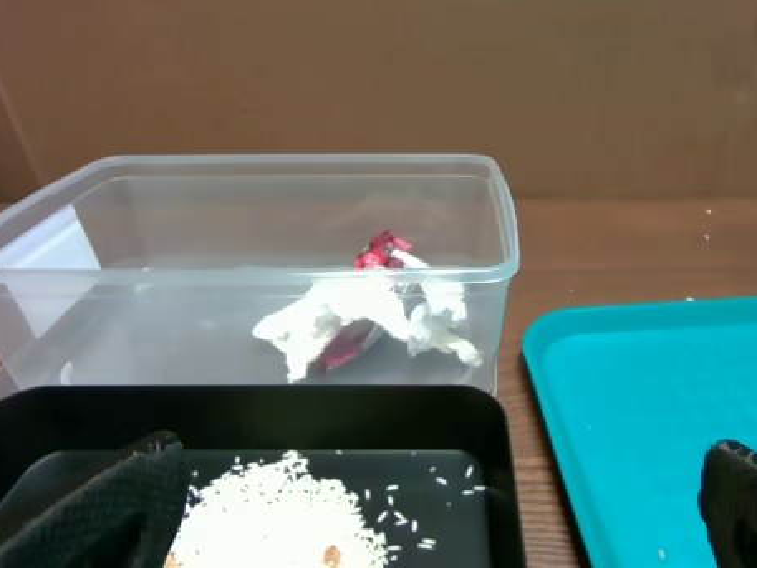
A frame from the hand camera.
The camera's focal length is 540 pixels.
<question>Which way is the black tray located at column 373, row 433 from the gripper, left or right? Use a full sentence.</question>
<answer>To line up with the black tray located at column 373, row 433, the gripper must shift left.</answer>
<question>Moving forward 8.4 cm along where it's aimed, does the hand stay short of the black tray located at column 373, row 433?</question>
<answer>Yes</answer>
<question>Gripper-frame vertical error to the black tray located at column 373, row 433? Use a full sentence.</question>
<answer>For the arm to point straight at the black tray located at column 373, row 433, its up/down shift in the gripper's own frame is 13.9 cm down.</answer>
